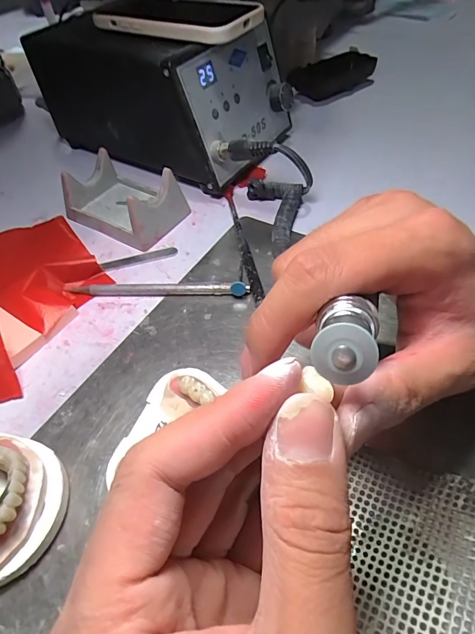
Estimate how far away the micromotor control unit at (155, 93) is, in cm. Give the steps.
Edges: (44, 100), (289, 112)
Actual size ~ 25.1 cm
Size in pixels = sqrt((289 - 44)**2 + (112 - 100)**2) = 245 px
Focal length ~ 390 px
Depth = focal length * actual size / size in pixels = 390 * 25.1 / 245 = 40.0 cm
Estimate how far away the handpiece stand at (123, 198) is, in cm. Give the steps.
Edges: (61, 172), (178, 224)
Actual size ~ 11.4 cm
Size in pixels = sqrt((178 - 61)**2 + (224 - 172)**2) = 128 px
Depth = focal length * actual size / size in pixels = 390 * 11.4 / 128 = 34.7 cm
